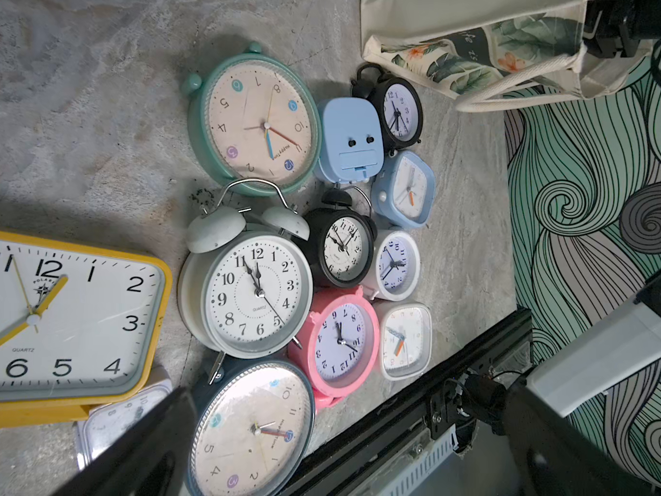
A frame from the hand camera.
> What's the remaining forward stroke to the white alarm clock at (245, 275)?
Estimated 169mm.
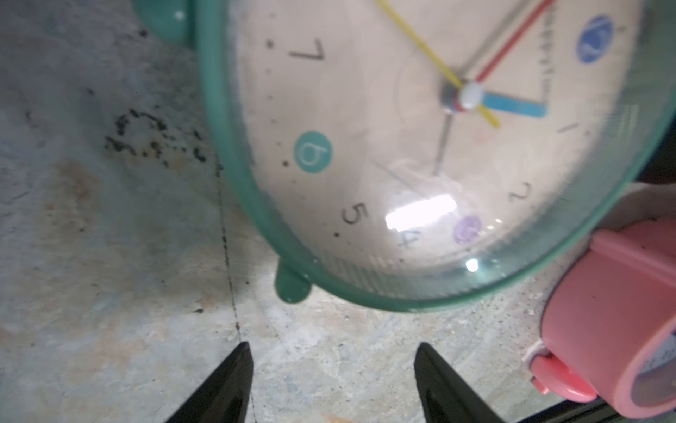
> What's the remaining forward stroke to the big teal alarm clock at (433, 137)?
Estimated 14mm.
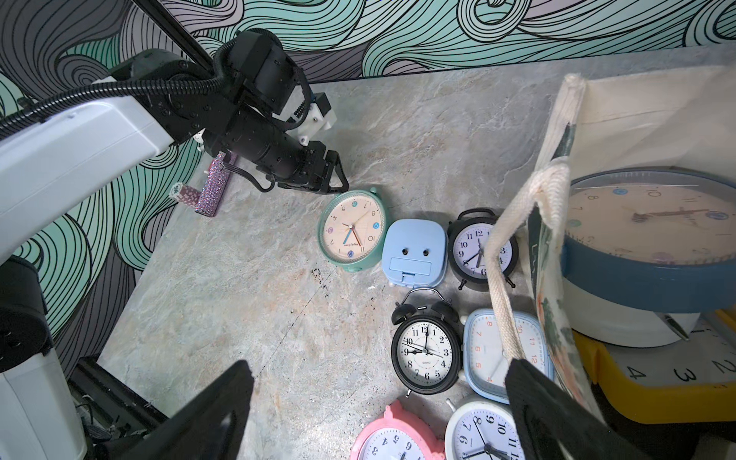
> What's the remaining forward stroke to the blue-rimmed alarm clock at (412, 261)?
Estimated 239mm.
